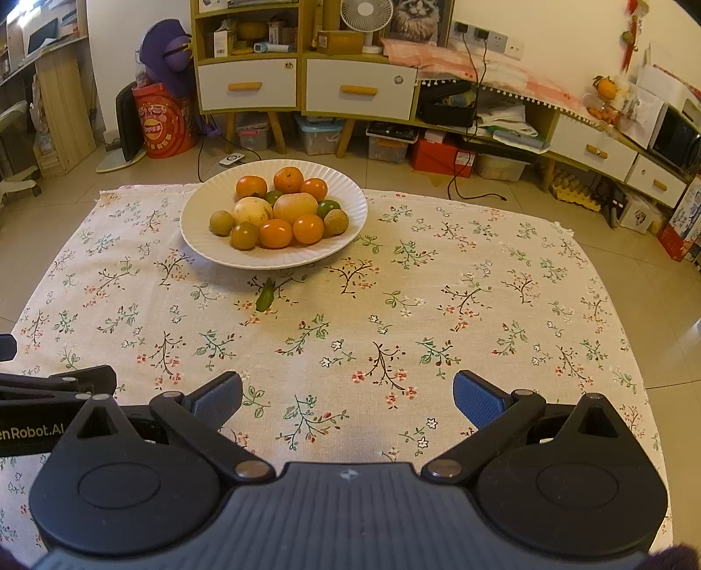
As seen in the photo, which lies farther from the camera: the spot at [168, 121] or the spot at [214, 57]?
The spot at [168, 121]
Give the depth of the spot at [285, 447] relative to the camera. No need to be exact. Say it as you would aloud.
Twenty-two centimetres
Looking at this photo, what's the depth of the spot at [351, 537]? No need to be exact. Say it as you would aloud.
Four centimetres
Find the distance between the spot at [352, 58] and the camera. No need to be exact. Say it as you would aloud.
Eighty-four centimetres
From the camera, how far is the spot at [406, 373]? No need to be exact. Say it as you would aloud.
Twenty-seven centimetres
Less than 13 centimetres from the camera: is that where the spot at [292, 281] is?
Nope
